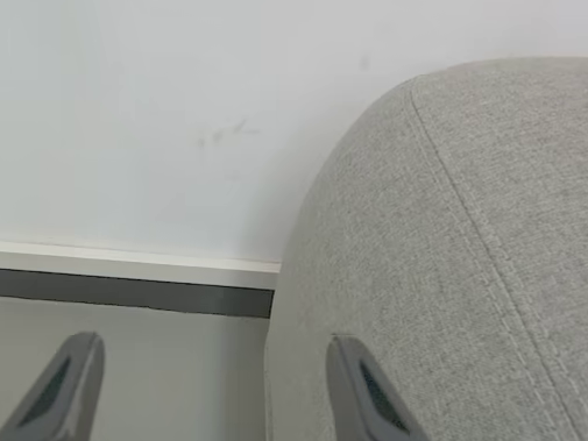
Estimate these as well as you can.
More than 100 centimetres between the camera and the spot at (191, 438)?
No
Need depth of the spot at (132, 120) from the camera. Give it in centimetres. Reply in plain English.
The spot at (132, 120) lies at roughly 46.9 centimetres from the camera.
Please report the distance between the lens and the spot at (475, 233). Give it in centimetres. Reply in plain English.
The distance from the camera to the spot at (475, 233) is 20.4 centimetres.
What's the straight distance from the spot at (191, 438) over to the spot at (132, 120)? Give it in centimetres. Reply in plain English.
From the spot at (191, 438) to the spot at (132, 120) it is 27.2 centimetres.
What distance separates the spot at (439, 348) from the camera? Give it in centimetres. Reply in plain English.
The spot at (439, 348) is at a depth of 18.0 centimetres.
please estimate depth for the spot at (566, 144)
Give it in centimetres. Reply in plain English.
The distance from the camera to the spot at (566, 144) is 22.9 centimetres.
